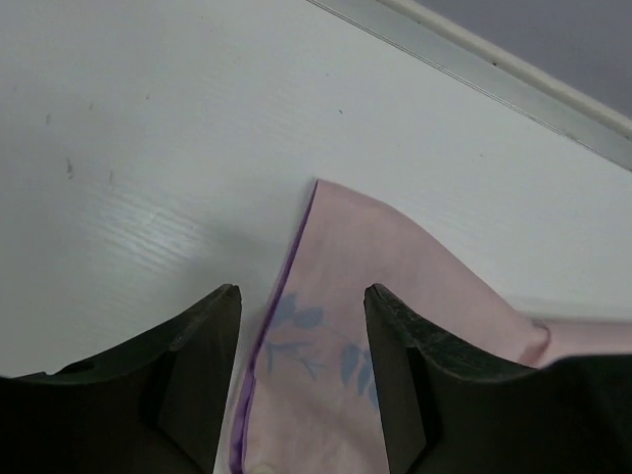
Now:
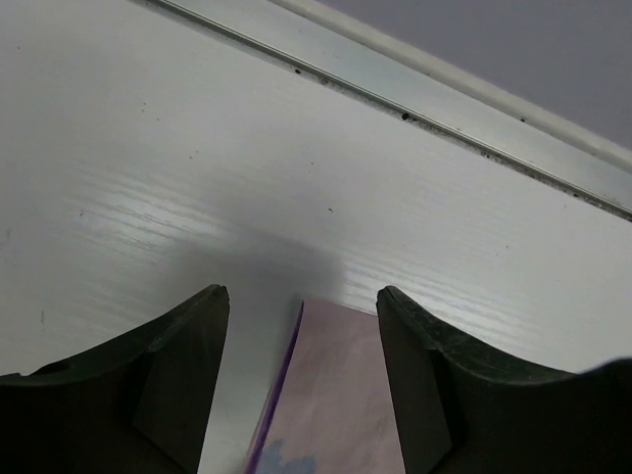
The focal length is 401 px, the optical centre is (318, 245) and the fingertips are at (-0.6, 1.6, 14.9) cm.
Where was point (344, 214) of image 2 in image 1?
[352, 117]
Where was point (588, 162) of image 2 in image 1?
[545, 98]
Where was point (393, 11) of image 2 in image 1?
out of view
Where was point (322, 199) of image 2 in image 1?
[334, 104]
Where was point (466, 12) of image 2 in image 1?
out of view
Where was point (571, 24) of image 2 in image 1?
out of view
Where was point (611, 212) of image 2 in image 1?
[561, 135]
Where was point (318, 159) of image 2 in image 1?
[332, 72]
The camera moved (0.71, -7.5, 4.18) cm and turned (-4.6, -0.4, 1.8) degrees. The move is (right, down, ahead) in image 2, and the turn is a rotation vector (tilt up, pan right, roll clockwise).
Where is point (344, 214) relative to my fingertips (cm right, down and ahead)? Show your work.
Same point in image 1: (352, 117)
Lens distortion: small
Without the rotation = (352, 117) rotated by (4.6, 0.4, -1.8) degrees = (351, 79)
Shift in y = 79 - 214 = -135 px
Pixels from centre = 79 - 245 = -166 px
Depth = (focal length * move down - pixels from centre * move ahead) / shift = (401 * (-7.5) - (-166) * 4.18) / (-135) = (-3007.5 - (-693.88)) / (-135) = -2313.62 / (-135) = 17.1 cm
Right of the camera = (x - centre x) * depth / focal length = (344 - 318) * 17.1 / 401 = 1.1 cm
Down from the camera = (y - centre y) * depth / focal length = (214 - 245) * 17.1 / 401 = -1.3 cm
From the fingertips = (right, down, depth) - fingertips = (1.1, -1.3, 17.1) - (-0.6, 1.6, 14.9) = (1.7, -2.9, 2.2) cm
Between the fingers? no
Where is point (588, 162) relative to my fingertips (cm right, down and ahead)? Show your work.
Same point in image 1: (545, 98)
Lens distortion: small
Without the rotation = (545, 98) rotated by (4.6, 0.4, -1.8) degrees = (551, 52)
Shift in y = 52 - 162 = -110 px
Pixels from centre = 52 - 245 = -193 px
Depth = (focal length * move down - pixels from centre * move ahead) / shift = (401 * (-7.5) - (-193) * 4.18) / (-110) = (-3007.5 - (-806.74)) / (-110) = -2200.76 / (-110) = 20.0 cm
Right of the camera ≈ 13.7 cm
Down from the camera ≈ -4.2 cm
From the fingertips = (right, down, depth) - fingertips = (13.7, -4.2, 20.0) - (-0.6, 1.6, 14.9) = (14.3, -5.8, 5.1) cm
Between the fingers? no
